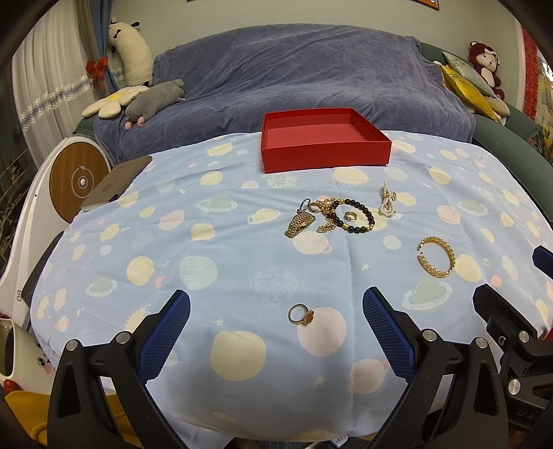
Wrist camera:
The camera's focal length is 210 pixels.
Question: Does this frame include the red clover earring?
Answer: no

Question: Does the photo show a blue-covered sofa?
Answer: yes

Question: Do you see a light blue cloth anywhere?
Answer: yes

